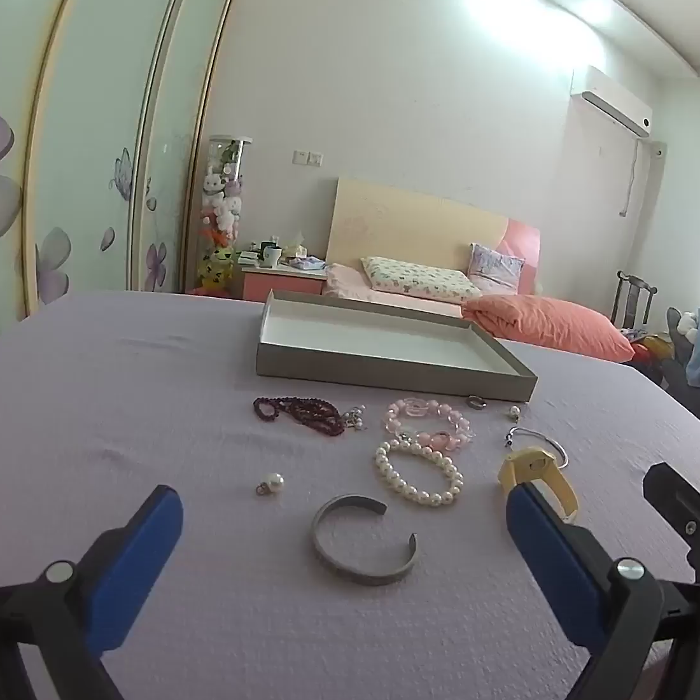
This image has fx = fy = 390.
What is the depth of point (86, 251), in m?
1.013
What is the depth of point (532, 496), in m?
0.095
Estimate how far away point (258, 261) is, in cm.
211.4
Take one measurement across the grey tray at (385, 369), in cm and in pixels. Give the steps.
Physical span: about 34.7 cm
Edge pixels: (259, 331), (518, 357)
Span in the image = sqrt((518 - 259)^2 + (357 - 331)^2) = 260 px
